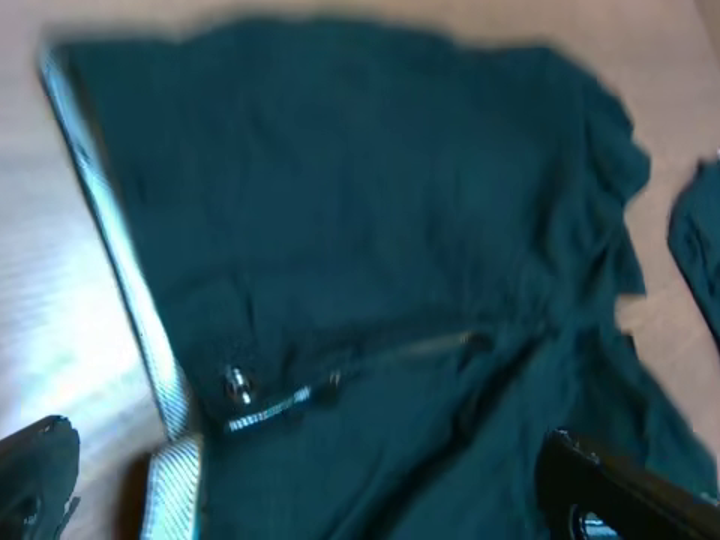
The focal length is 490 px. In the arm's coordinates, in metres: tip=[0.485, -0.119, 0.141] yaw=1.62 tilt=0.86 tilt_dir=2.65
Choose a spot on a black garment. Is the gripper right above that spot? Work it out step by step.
Black garment: at (377, 177)
Spot straight below the gripper: (139, 413)
Gap right in the picture ≈ 0.133 m
Gap up in the picture ≈ 0.145 m
Picture right, in the arm's axes = (cos(yaw), sin(yaw)) = (cos(1.62), sin(1.62)) = (-0.049, 0.999)
Picture up, in the arm's axes = (-sin(yaw), cos(yaw)) = (-0.999, -0.049)
Move = gap right × picture right + gap up × picture up = 0.133 × (-0.049, 0.999) + 0.145 × (-0.999, -0.049) = (-0.151, 0.126) m
New position = tip + move = (0.485, -0.119) + (-0.151, 0.126) = (0.334, 0.007) m
Distance to move = √((-0.151)² + 0.126²) = 0.197 m
Lined up (within 0.02 m)? 0.197 ≥ 0.02, so no
